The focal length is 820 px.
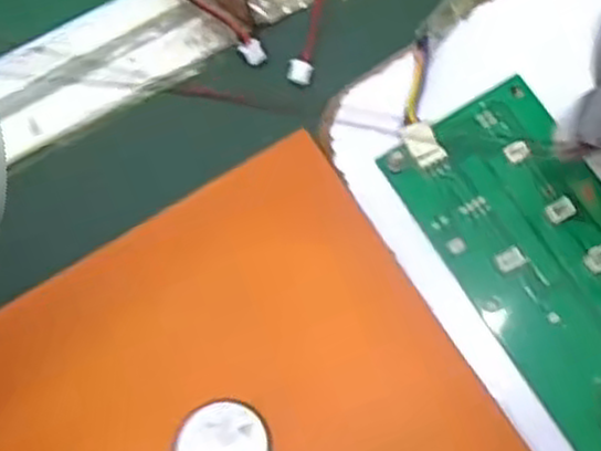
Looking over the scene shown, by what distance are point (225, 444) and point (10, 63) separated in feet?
0.578

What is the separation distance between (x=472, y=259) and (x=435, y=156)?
0.129 ft

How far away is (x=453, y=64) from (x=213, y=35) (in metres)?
0.101

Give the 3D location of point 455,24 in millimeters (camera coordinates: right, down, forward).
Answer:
(60, -78, 311)

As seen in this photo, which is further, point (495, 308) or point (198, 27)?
point (198, 27)

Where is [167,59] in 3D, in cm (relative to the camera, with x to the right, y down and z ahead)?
(-5.3, -6.7, 34.2)

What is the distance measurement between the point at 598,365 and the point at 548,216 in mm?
54

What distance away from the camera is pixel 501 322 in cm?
28.2

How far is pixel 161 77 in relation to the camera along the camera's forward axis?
1.116 ft

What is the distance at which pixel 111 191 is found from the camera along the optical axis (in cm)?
33.9

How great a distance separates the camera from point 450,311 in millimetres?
285

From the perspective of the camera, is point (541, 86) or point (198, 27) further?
point (198, 27)

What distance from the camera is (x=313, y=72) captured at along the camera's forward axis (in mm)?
332

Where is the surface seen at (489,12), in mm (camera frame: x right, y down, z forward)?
(74, -84, 315)

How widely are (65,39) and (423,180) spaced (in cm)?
15.9

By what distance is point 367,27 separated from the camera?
0.339m

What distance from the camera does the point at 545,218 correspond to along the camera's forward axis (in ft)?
0.939

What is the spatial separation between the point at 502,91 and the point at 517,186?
0.039m

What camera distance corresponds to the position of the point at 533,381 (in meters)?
0.275

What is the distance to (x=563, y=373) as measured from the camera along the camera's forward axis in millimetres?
274

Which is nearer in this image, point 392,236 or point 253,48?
point 392,236
